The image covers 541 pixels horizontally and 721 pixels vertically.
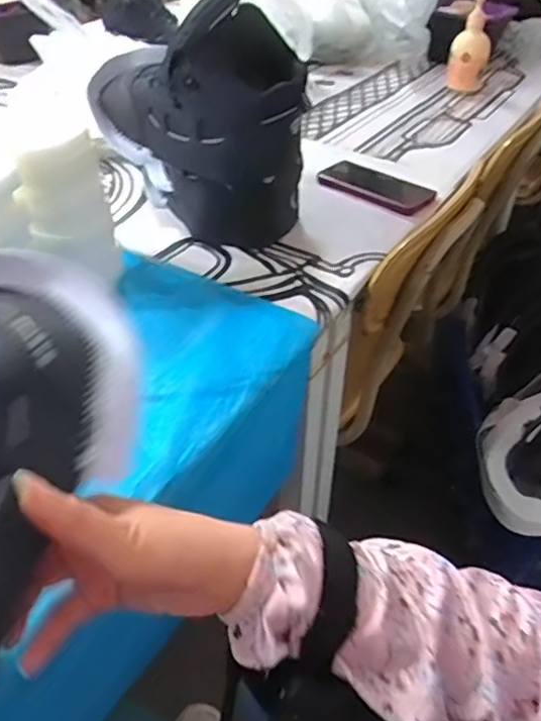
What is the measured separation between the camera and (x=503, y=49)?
1152 millimetres

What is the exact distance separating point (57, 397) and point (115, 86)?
1.718ft

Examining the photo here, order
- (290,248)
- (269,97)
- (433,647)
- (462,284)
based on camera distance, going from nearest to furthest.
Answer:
(433,647) → (269,97) → (290,248) → (462,284)

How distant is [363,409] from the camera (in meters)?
0.900

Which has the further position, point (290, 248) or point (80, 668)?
point (290, 248)

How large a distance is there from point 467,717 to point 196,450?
28.2 cm

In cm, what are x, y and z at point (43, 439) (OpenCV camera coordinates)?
(-11.1, 3.9, 30.1)

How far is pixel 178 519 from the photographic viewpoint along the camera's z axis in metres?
0.315

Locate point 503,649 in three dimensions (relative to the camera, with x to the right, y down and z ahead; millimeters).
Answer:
(122, 151, 319)

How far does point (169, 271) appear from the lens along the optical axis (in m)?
0.721

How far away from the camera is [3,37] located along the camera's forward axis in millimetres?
1224

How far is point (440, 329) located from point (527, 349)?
0.727ft

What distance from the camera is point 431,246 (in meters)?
0.752

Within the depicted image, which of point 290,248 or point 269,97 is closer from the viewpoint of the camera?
point 269,97

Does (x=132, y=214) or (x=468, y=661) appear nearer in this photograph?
(x=468, y=661)

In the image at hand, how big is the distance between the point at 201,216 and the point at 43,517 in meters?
0.534

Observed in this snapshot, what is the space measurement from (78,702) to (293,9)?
1.069 m

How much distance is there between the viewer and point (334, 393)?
0.827 m

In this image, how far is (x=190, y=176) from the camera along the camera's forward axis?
2.321ft

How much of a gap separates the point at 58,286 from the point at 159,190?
1.615 ft

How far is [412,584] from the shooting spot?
342 mm

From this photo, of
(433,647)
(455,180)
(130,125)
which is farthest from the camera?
(455,180)

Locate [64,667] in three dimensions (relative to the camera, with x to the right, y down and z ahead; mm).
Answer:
(-173, 257, 515)
